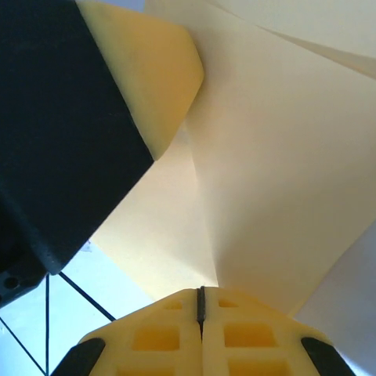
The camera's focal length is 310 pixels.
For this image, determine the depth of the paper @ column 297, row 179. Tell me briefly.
Its depth is about 8.4cm.

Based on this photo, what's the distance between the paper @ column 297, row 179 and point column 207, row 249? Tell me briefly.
It's about 4.1cm.

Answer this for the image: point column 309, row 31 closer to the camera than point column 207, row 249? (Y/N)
Y.

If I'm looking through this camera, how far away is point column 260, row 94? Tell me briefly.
Somewhere near 8.6cm.

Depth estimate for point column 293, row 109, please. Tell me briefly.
It's 8.1cm away.

